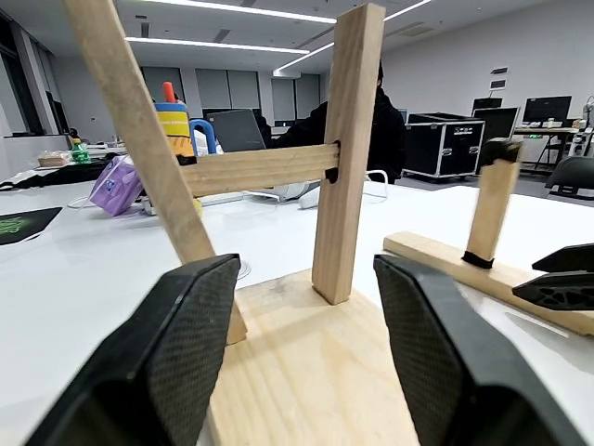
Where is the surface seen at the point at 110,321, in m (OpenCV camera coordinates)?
(-0.175, 0.071, 0.257)

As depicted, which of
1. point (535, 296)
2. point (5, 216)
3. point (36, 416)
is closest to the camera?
point (36, 416)

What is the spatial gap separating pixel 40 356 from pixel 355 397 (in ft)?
0.796

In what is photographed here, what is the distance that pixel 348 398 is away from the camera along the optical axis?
0.149 m

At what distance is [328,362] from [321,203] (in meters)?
0.120

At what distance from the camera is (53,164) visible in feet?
4.712

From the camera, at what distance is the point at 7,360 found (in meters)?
0.213

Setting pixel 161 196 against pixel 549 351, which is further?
pixel 549 351

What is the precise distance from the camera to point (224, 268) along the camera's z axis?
8.8 cm

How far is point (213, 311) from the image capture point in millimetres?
79

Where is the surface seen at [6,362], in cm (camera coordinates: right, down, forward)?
(-22.8, 9.2, 21.1)

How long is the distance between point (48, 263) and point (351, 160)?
0.436 m

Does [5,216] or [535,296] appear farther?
[5,216]

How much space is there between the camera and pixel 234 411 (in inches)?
5.66

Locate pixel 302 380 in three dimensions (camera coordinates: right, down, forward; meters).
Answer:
(-0.001, 0.078, 0.160)

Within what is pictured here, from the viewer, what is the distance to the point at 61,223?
1.865 feet

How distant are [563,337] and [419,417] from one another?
22.5 cm

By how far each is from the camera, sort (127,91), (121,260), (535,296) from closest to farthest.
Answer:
(127,91) → (535,296) → (121,260)

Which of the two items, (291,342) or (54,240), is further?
(54,240)

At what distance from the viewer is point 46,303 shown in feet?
0.950

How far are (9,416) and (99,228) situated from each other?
17.13 inches

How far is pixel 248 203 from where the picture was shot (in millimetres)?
654

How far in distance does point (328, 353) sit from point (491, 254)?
0.660 ft
